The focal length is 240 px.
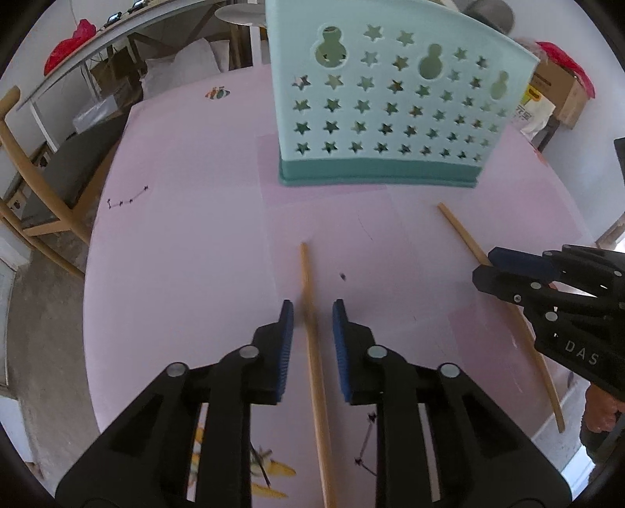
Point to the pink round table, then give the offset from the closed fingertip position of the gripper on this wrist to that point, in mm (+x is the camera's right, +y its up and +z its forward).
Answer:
[187,242], offset (-89, 39, 23)

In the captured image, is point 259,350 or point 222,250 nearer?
point 259,350

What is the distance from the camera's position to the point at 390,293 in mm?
139

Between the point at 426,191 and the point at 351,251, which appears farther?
the point at 426,191

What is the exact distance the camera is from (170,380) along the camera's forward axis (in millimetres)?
58

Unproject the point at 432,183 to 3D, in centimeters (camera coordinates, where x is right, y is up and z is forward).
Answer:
(10.3, 5.7, 18.5)

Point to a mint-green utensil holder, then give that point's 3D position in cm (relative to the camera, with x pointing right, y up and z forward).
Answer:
(386, 101), at (4.5, 9.1, 12.4)

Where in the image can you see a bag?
[547,101]

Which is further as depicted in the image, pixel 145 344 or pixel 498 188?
pixel 498 188

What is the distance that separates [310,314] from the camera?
132 millimetres

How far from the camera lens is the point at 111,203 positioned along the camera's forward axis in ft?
0.573

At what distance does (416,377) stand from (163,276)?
0.157 m

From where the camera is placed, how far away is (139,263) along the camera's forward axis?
14.4 centimetres

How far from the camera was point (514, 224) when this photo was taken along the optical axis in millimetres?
170

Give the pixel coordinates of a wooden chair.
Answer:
(40,184)

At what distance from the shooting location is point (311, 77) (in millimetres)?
109

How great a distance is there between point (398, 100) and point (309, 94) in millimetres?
56

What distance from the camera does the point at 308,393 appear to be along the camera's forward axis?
11.0 centimetres

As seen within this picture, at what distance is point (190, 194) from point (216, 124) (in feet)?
0.371

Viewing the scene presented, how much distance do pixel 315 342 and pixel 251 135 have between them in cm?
19.9

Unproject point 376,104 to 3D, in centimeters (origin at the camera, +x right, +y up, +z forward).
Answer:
(3.9, 8.9, 12.6)
